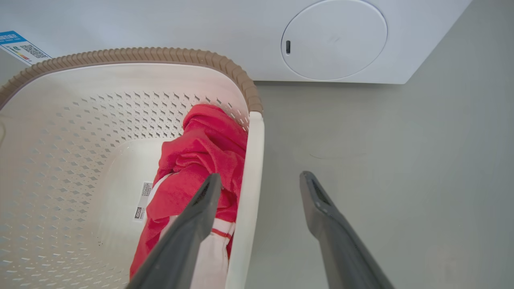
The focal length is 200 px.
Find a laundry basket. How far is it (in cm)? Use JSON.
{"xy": [95, 105], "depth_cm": 22.3}
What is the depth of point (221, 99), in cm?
17.6
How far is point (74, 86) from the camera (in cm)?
19.3
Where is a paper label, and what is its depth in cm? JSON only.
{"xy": [143, 196], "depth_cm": 27.1}
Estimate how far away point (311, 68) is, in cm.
24.3
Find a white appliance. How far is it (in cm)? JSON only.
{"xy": [295, 40], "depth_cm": 20.3}
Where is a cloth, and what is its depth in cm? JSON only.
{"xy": [207, 151], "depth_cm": 15.1}
